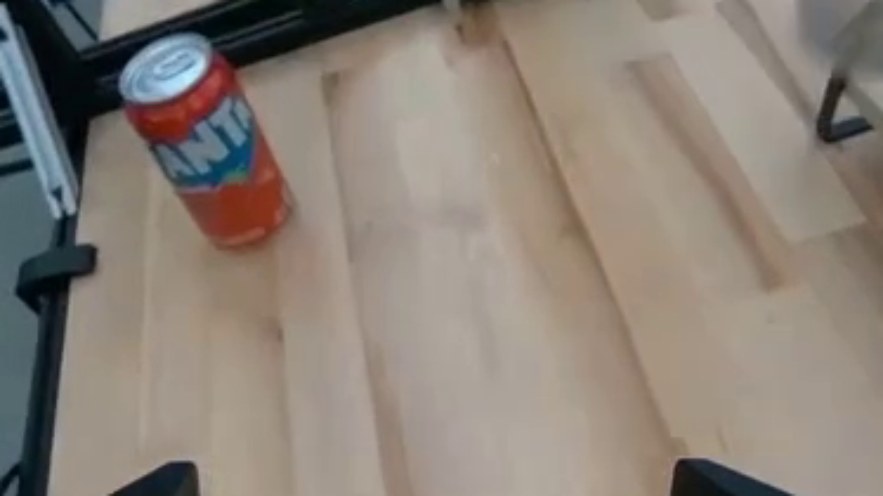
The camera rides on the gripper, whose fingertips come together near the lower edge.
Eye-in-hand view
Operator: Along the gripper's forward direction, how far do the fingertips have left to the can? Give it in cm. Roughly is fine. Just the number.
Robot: 34
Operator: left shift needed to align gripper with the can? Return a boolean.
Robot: true
